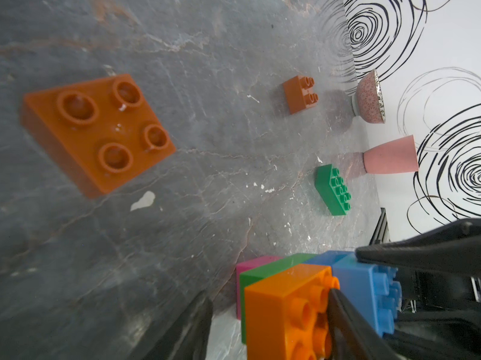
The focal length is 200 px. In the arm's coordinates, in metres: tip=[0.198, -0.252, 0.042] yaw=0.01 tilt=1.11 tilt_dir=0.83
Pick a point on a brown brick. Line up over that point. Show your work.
Brown brick: at (96, 131)
Spot straight below the gripper: (267, 296)
Error right in the picture ≈ -0.069 m
Error up in the picture ≈ 0.057 m
Picture right, in the arm's axes = (cos(yaw), sin(yaw)) = (cos(0.01), sin(0.01)) = (1.000, 0.010)
Picture up, in the arm's axes = (-sin(yaw), cos(yaw)) = (-0.010, 1.000)
Move = error right × picture right + error up × picture up = -0.069 × (1.000, 0.010) + 0.057 × (-0.010, 1.000) = (-0.070, 0.056) m
Goal = tip + move = (0.198, -0.252) + (-0.070, 0.056) = (0.128, -0.196) m
Distance to move = √((-0.070)² + 0.056²) = 0.090 m
Lined up to begin with (within 0.02 m)? 0.090 ≥ 0.02, so no
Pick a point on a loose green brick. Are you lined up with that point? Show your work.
Loose green brick: at (330, 190)
Spot straight below the gripper: (267, 296)
Error right in the picture ≈ 0.153 m
Error up in the picture ≈ 0.076 m
Picture right, in the arm's axes = (cos(yaw), sin(yaw)) = (cos(0.01), sin(0.01)) = (1.000, 0.010)
Picture up, in the arm's axes = (-sin(yaw), cos(yaw)) = (-0.010, 1.000)
Move = error right × picture right + error up × picture up = 0.153 × (1.000, 0.010) + 0.076 × (-0.010, 1.000) = (0.152, 0.078) m
Goal = tip + move = (0.198, -0.252) + (0.152, 0.078) = (0.350, -0.174) m
Distance to move = √(0.152² + 0.078²) = 0.171 m
Lined up (within 0.02 m)? 0.171 ≥ 0.02, so no
